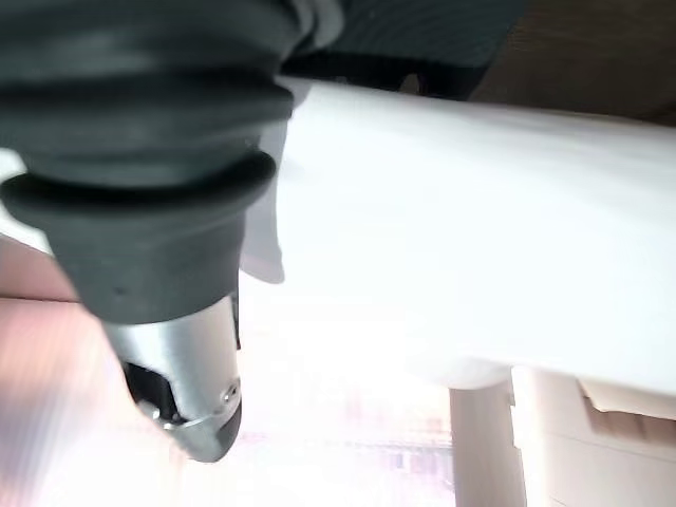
1. What distance is there between pixel column 37, row 66 and pixel column 172, row 95? I need it in metres.
0.038m
2. Checking: how far is pixel column 30, row 20 from my camera right now? I need it in metres.
0.092m
3. please estimate depth for pixel column 83, row 54
I need it in metres.
0.093m
